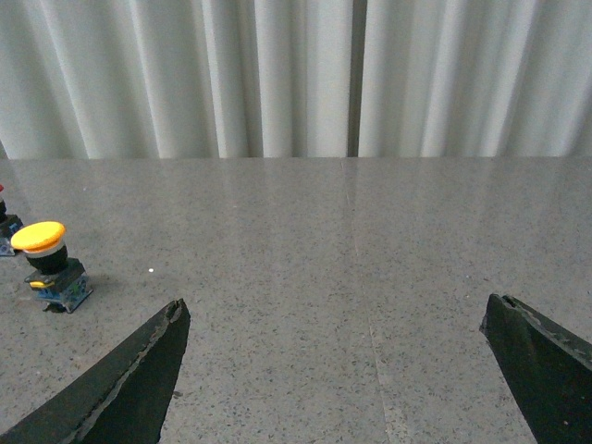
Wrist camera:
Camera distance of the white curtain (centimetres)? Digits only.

65.2

